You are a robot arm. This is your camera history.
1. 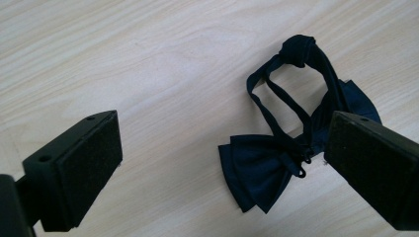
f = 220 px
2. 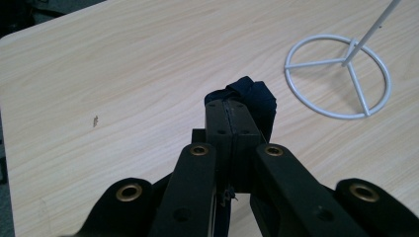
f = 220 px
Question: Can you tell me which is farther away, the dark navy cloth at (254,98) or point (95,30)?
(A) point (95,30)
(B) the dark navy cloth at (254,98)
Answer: A

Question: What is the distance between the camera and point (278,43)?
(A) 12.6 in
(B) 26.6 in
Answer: A

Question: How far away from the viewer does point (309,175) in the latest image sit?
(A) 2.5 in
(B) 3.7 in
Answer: A

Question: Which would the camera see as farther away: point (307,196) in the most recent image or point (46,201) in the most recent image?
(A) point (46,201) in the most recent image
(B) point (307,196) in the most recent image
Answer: A

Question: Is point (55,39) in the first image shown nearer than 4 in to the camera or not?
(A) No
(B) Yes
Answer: A

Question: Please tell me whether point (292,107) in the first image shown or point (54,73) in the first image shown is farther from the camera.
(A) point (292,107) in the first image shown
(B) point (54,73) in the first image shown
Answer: B

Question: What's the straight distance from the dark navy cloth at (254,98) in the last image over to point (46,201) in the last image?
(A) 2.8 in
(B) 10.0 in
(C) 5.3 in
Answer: B

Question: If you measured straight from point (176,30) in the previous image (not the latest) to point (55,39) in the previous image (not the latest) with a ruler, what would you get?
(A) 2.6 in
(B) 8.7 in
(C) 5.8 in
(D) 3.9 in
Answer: D

